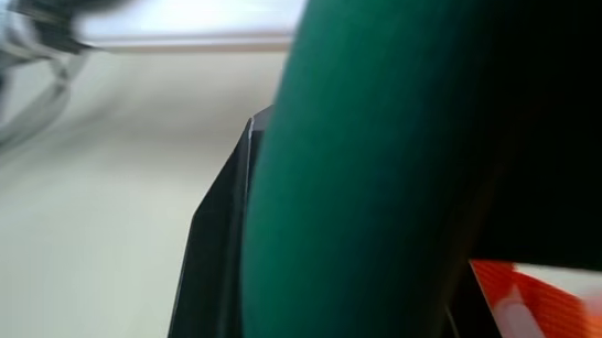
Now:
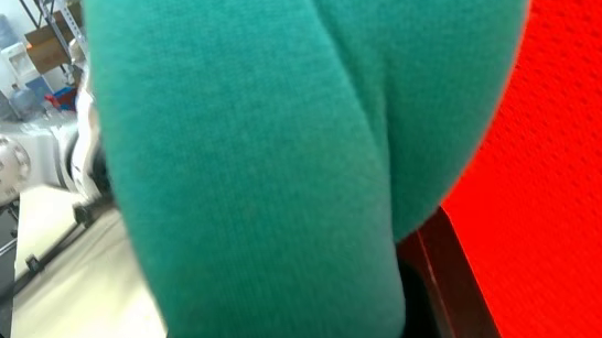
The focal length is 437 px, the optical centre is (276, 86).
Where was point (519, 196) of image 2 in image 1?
hidden
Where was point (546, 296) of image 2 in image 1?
hidden
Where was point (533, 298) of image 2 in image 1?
hidden
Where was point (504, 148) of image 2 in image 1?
hidden
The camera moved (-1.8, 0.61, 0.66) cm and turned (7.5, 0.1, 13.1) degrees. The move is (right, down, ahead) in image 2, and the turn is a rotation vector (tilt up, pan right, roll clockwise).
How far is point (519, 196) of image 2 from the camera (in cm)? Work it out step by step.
Match in image 1: hidden, so can't triangulate
Estimated depth ≈ 15.1 cm
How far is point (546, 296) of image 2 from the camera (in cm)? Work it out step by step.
Match in image 1: hidden, so can't triangulate
Estimated depth ≈ 15.4 cm
